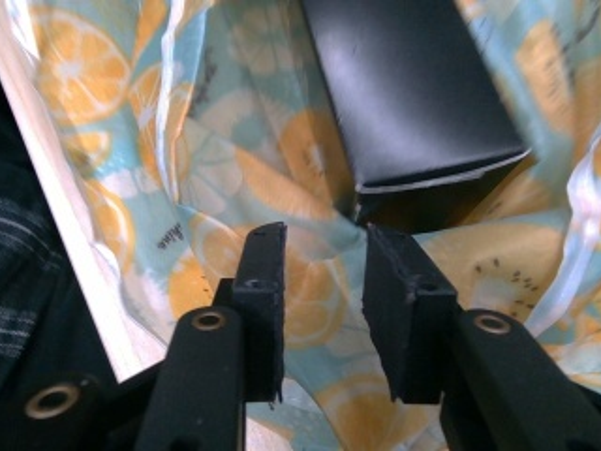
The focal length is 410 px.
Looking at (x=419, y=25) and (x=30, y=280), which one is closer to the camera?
(x=419, y=25)

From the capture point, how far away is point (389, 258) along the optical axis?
84 mm

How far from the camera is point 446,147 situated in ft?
0.401

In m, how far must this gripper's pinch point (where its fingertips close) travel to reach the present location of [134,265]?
0.065

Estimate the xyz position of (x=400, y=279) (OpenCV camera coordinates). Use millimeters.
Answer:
(19, 10, 77)

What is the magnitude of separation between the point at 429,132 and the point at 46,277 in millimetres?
208

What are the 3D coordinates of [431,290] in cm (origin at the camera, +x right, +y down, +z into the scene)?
(2.3, 1.2, 7.4)

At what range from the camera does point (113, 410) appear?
6.1 cm

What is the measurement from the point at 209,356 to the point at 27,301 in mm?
194

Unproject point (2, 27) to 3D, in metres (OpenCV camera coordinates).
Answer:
(-0.147, -0.098, 0.195)

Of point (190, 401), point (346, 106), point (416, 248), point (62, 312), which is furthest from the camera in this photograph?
point (62, 312)

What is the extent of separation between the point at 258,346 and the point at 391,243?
0.120ft

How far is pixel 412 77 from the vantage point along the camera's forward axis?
0.422 ft

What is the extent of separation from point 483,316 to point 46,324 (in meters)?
0.214

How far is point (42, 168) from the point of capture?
0.169 m

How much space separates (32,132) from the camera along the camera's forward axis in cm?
17.5

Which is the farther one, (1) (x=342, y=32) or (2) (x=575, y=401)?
(1) (x=342, y=32)

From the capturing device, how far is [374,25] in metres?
0.133

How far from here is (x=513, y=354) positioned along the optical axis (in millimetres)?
62

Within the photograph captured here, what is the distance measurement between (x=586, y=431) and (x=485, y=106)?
0.100 metres

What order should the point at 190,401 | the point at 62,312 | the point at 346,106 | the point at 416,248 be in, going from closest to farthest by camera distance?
the point at 190,401 < the point at 416,248 < the point at 346,106 < the point at 62,312

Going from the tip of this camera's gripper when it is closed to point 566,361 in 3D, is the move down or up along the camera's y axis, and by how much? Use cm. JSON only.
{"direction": "down", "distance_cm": 3.9}

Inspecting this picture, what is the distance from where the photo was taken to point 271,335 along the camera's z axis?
2.89 inches

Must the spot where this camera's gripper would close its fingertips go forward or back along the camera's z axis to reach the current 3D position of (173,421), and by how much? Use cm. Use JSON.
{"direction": "back", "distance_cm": 6.3}

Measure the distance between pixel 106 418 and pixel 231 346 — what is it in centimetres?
2.1

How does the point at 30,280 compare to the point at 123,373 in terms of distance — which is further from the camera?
the point at 30,280

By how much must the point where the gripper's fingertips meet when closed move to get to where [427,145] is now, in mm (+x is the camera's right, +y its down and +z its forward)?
(33, -30, 10)
